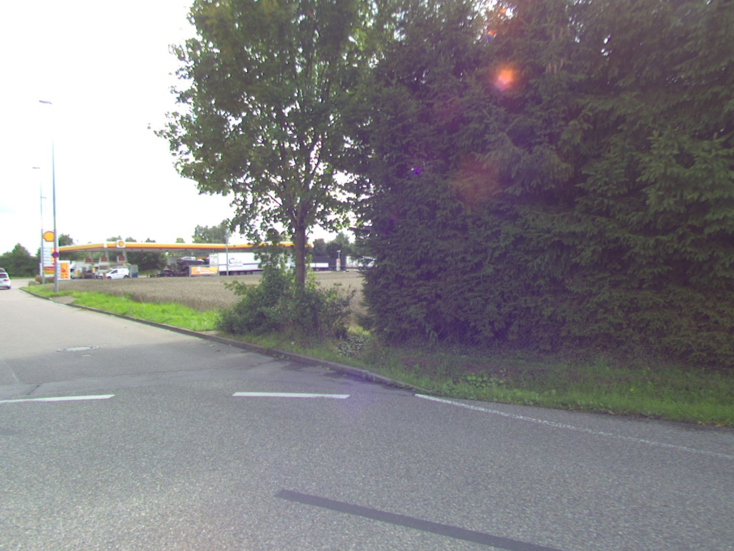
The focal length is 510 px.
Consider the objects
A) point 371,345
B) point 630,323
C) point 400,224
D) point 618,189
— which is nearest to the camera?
point 618,189

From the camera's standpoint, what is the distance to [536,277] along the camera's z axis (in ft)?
26.3

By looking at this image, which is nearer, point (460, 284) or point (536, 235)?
point (536, 235)

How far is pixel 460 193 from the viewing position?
8345 millimetres

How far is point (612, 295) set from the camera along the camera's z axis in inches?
293

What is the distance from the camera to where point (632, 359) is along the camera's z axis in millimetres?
7623

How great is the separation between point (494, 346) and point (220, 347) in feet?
19.7

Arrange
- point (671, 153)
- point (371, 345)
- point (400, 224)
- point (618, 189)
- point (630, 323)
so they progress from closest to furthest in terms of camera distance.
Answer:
point (671, 153)
point (618, 189)
point (630, 323)
point (400, 224)
point (371, 345)

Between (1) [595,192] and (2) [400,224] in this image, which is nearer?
(1) [595,192]

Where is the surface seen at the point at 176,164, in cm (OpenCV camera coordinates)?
(-475, -270, 1255)

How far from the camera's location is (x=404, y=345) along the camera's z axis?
31.3 ft

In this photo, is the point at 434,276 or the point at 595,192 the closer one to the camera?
the point at 595,192

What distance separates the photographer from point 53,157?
105ft

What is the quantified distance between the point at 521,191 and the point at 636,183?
1569mm

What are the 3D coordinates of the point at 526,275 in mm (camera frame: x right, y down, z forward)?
(2506, 3, 8050)

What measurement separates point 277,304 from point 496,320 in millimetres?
5111

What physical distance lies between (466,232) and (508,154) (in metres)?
1.73

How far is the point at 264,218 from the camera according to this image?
14.2 meters

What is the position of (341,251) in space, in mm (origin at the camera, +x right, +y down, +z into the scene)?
(-484, -433, 9587)

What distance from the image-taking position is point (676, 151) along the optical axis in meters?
6.08

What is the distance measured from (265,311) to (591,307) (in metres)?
5.95

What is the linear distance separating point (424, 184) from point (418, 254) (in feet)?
3.79

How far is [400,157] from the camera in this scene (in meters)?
8.77
